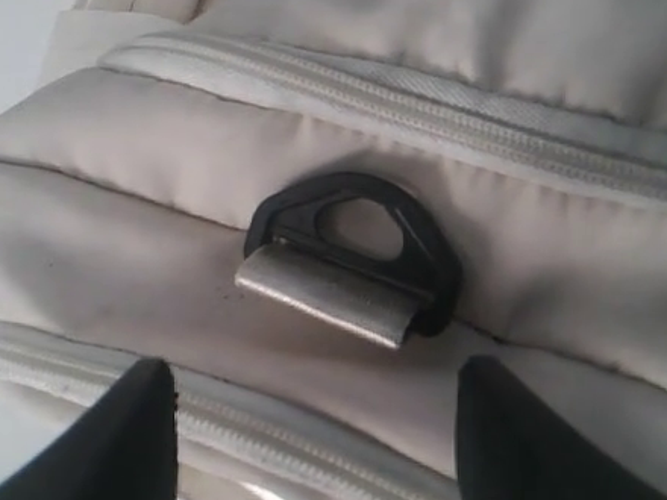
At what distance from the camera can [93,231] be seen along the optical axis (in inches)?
7.30

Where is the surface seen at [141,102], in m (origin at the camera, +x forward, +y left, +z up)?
(0.183, 0.048, 0.037)

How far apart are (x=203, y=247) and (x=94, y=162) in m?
0.038

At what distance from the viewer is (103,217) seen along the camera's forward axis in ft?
0.610

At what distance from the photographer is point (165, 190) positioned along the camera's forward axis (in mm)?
184

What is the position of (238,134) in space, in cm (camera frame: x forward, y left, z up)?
(17.1, 2.2, 2.7)

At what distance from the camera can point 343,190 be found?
0.156 metres

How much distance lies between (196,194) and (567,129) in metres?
0.088

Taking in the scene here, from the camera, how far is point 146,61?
7.19 inches

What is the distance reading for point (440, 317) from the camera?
15.6 cm

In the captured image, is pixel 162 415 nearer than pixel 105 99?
Yes

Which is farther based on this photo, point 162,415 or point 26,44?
point 26,44

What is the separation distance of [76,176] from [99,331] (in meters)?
0.042

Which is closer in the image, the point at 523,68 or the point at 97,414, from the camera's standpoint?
the point at 97,414

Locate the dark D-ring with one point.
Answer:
[352,240]

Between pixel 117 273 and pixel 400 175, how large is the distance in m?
0.075

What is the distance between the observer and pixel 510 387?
4.14 inches

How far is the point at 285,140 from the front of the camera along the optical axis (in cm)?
16.6
